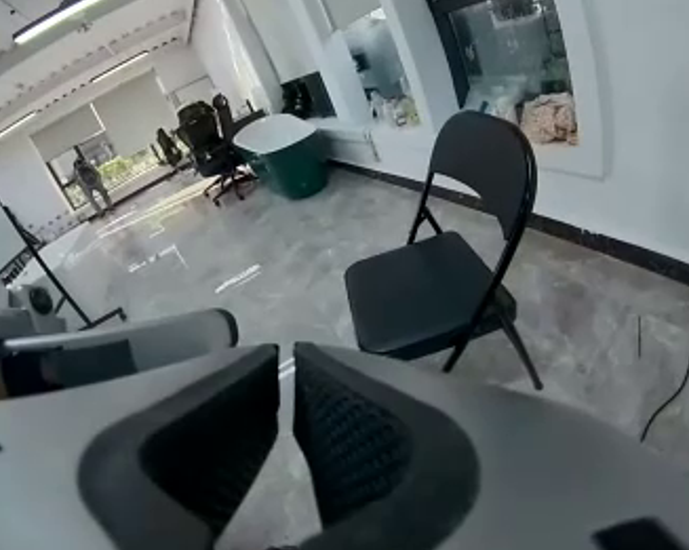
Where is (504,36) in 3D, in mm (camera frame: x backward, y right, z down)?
(-1252, 862, -1108)

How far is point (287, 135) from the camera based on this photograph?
8.690 ft

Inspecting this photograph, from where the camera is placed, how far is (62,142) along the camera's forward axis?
333.7 cm

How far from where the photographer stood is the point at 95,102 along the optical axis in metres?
3.315

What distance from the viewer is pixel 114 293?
98.86 inches

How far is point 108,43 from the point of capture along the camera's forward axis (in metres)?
3.011

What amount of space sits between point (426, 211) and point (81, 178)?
4.868m

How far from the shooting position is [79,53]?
283.3 cm

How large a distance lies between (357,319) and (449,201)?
1.339 m

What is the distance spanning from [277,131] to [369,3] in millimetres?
1640

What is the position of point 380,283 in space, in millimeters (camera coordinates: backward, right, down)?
(-986, 108, 27)

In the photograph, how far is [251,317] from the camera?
5.737ft

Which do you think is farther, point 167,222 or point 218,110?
point 167,222

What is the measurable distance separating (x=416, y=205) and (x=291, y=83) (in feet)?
8.279

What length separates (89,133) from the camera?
3490 mm

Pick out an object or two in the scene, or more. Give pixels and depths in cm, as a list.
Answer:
- chair (439, 281): 91.0 cm

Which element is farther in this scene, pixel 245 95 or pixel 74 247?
pixel 245 95
